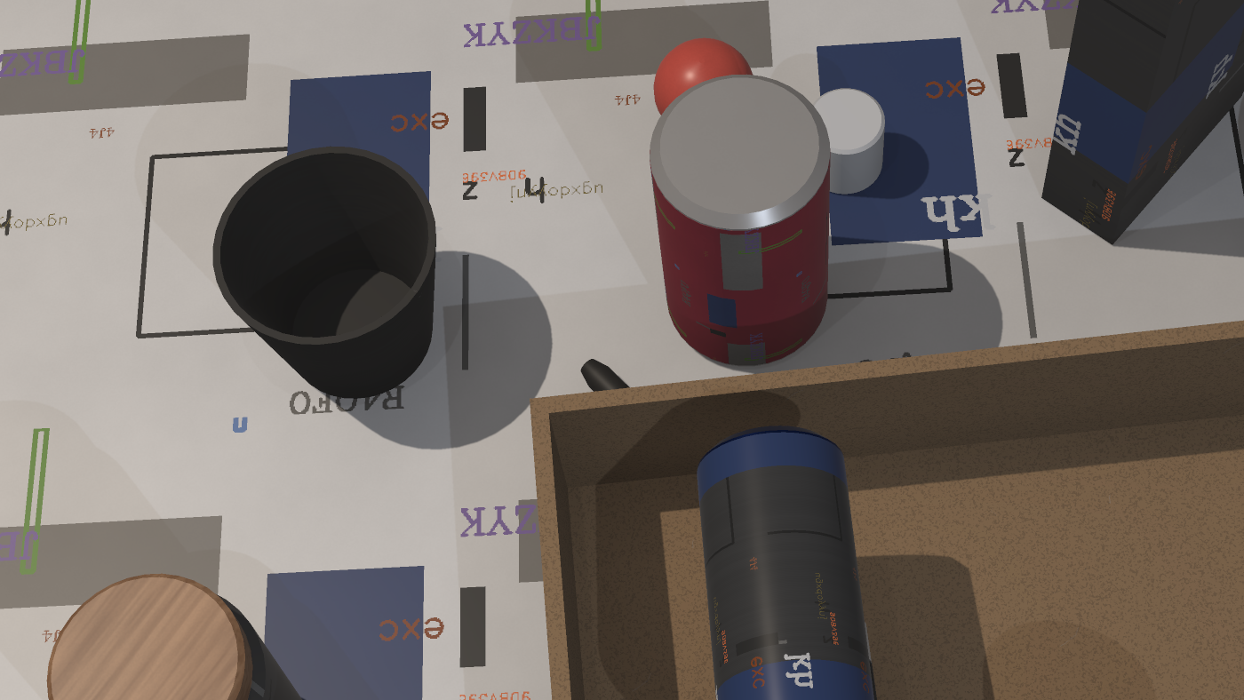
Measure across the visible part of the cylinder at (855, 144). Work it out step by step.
Real size ≈ 4.3 cm
Edges: (844, 89), (864, 188)
Apparent size = √((864 − 844)² + (188 − 89)²) = 101 px
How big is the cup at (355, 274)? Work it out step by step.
Real size ≈ 9.7 cm
Edges: (252, 176), (428, 345)
Apparent size = √((428 − 252)² + (345 − 176)²) = 244 px
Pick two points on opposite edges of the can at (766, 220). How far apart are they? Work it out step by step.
Real size ≈ 6.4 cm
Edges: (657, 220), (828, 220)
Apparent size = 828 − 657 = 171 px
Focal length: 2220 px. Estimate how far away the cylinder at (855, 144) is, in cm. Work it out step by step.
Distance from the camera = focal length × real size ÷ apparent size = 2220 × 4.3 ÷ 101 = 94.5 cm
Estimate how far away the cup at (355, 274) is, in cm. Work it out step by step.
Distance from the camera = focal length × real size ÷ apparent size = 2220 × 9.7 ÷ 244 = 88.3 cm
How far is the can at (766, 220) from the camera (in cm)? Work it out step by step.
Distance from the camera = focal length × real size ÷ apparent size = 2220 × 6.4 ÷ 171 = 83.1 cm
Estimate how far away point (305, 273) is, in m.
0.920
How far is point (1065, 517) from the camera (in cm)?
86.2
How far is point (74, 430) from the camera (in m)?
0.914
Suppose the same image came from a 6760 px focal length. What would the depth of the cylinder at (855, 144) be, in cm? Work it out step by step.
Distance from the camera = focal length × real size ÷ apparent size = 6760 × 4.3 ÷ 101 = 287.8 cm
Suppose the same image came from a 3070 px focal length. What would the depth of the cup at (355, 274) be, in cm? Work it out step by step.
Distance from the camera = focal length × real size ÷ apparent size = 3070 × 9.7 ÷ 244 = 122.0 cm
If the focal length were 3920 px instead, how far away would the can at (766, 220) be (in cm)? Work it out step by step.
Distance from the camera = focal length × real size ÷ apparent size = 3920 × 6.4 ÷ 171 = 146.7 cm
